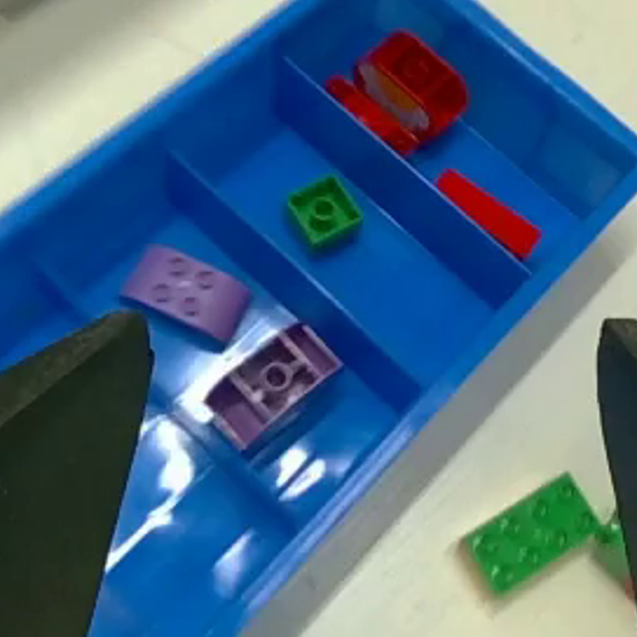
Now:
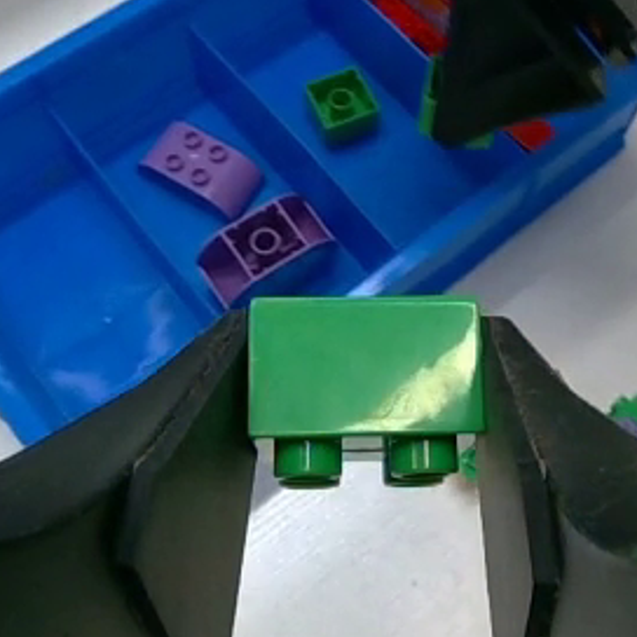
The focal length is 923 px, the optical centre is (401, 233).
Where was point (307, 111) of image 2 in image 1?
[288, 221]
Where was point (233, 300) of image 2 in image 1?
[250, 444]
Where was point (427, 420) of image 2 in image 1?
moved
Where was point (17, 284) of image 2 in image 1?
hidden
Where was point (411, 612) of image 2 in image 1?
out of view
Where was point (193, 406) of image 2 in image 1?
on the gripper
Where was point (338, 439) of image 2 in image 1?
moved
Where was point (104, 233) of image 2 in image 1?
hidden
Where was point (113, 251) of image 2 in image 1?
hidden
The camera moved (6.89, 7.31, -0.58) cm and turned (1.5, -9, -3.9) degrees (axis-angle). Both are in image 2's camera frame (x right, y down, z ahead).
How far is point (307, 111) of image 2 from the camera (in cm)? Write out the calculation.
Match in image 1: (288, 221)
Lens distortion: small
Corrected for the turn = (288, 221) rotated by (-1.5, 9, 3.9) degrees = (434, 243)
Shift in y = 243 - 111 = 132 px
Pixels from centre = 243 - 233 = 10 px
Depth = (focal length * move down - pixels from centre * move ahead) / shift = (923 * 7.31 - 10 * (-0.58)) / 132 = (6747.13 - (-5.8)) / 132 = 6752.93 / 132 = 51.2 cm
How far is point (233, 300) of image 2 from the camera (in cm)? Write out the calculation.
Match in image 1: (250, 444)
Lens distortion: small
Corrected for the turn = (250, 444) rotated by (-1.5, 9, 3.9) degrees = (381, 461)
Shift in y = 461 - 300 = 161 px
Pixels from centre = 461 - 233 = 228 px
Depth = (focal length * move down - pixels from centre * move ahead) / shift = (923 * 7.31 - 228 * (-0.58)) / 161 = (6747.13 - (-132.24)) / 161 = 6879.37 / 161 = 42.7 cm
